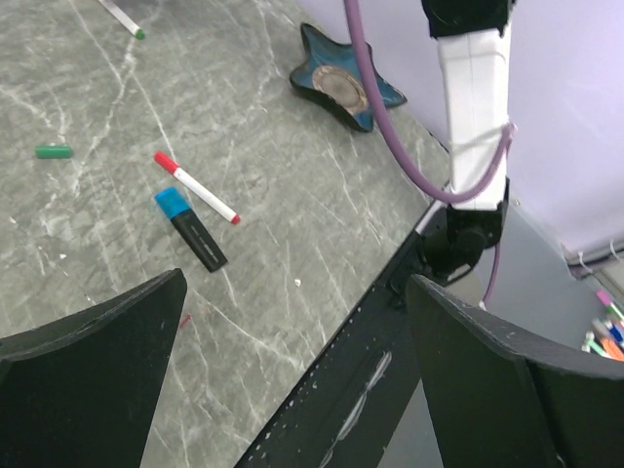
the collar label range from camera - no collar label visible
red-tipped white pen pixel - <194, 187>
